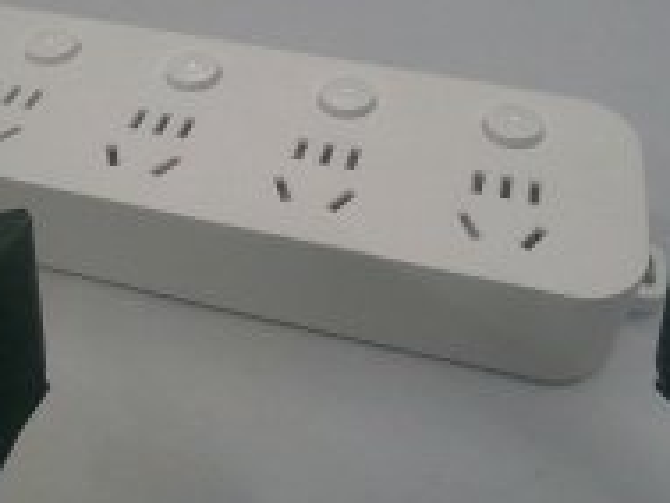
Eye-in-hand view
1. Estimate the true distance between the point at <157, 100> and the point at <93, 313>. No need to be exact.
approximately 6 cm
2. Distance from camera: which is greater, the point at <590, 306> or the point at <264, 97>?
the point at <264, 97>
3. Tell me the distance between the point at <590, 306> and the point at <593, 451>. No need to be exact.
approximately 3 cm
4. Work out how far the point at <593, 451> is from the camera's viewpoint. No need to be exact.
approximately 17 cm
